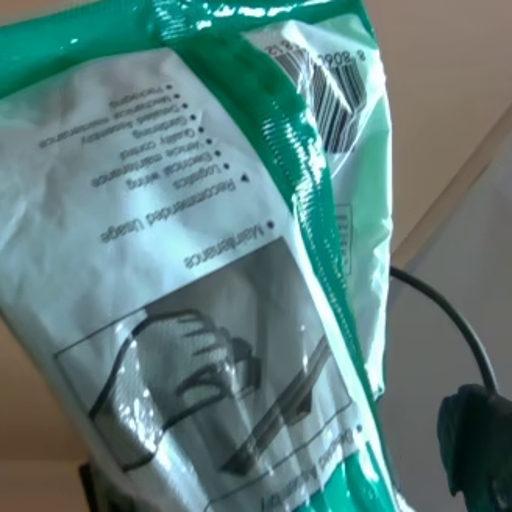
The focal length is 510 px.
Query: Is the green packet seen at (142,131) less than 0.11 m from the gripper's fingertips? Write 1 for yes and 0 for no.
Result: 1
